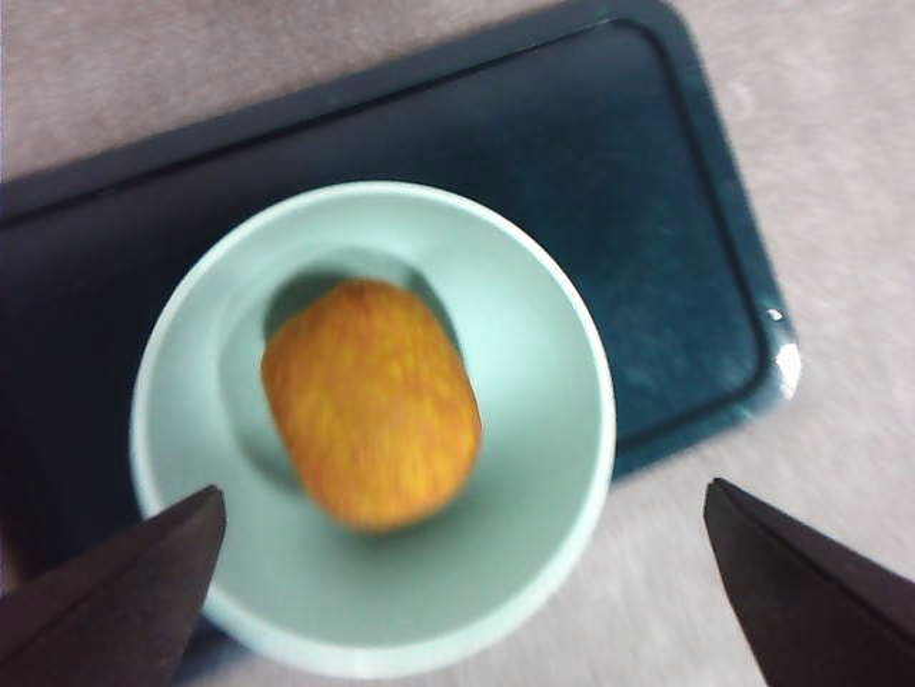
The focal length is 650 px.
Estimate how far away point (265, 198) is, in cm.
21.8
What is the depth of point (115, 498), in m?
0.207
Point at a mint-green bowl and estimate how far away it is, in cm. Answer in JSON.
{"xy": [551, 322], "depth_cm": 19.0}
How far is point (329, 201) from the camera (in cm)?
16.7
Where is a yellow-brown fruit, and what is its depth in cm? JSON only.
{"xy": [372, 404], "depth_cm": 17.6}
